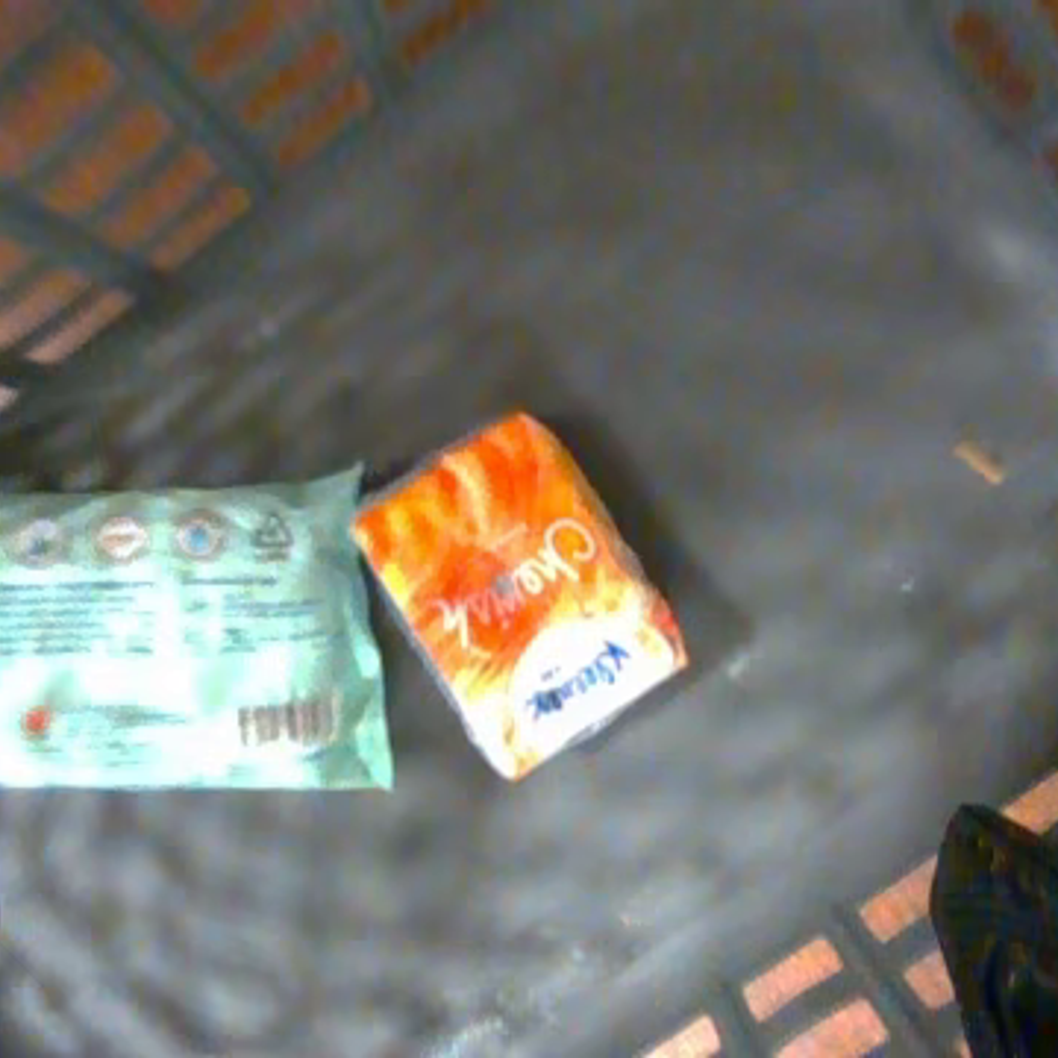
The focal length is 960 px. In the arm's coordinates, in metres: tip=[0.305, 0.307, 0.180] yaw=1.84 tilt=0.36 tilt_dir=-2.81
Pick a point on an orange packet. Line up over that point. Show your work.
Orange packet: pixel (530, 603)
Where the gripper would land: (480, 621)
Gap right in the picture ≈ 0.012 m
Gap up in the picture ≈ 0.004 m
Picture right, in the arm's axes = (cos(yaw), sin(yaw)) = (cos(1.84), sin(1.84)) = (-0.266, 0.964)
Picture up, in the arm's axes = (-sin(yaw), cos(yaw)) = (-0.964, -0.266)
Move = gap right × picture right + gap up × picture up = 0.012 × (-0.266, 0.964) + 0.004 × (-0.964, -0.266) = (-0.007, 0.011) m
Target = tip + move = (0.305, 0.307) + (-0.007, 0.011) = (0.298, 0.318) m
Length of the move = √((-0.007)² + 0.011²) = 0.013 m
Already lined up (within 0.02 m)? 0.013 < 0.02, so yes
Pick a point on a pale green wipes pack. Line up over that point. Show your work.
Pale green wipes pack: pixel (130, 648)
Where the gripper would land: (480, 621)
Gap right in the picture ≈ -0.082 m
Gap up in the picture ≈ -0.007 m
Picture right, in the arm's axes = (cos(yaw), sin(yaw)) = (cos(1.84), sin(1.84)) = (-0.266, 0.964)
Picture up, in the arm's axes = (-sin(yaw), cos(yaw)) = (-0.964, -0.266)
Move = gap right × picture right + gap up × picture up = -0.082 × (-0.266, 0.964) + (-0.007) × (-0.964, -0.266) = (0.029, -0.077) m
Target = tip + move = (0.305, 0.307) + (0.029, -0.077) = (0.334, 0.230) m
Length of the move = √(0.029² + (-0.077)²) = 0.082 m
Already lined up (within 0.02 m)? 0.082 ≥ 0.02, so no
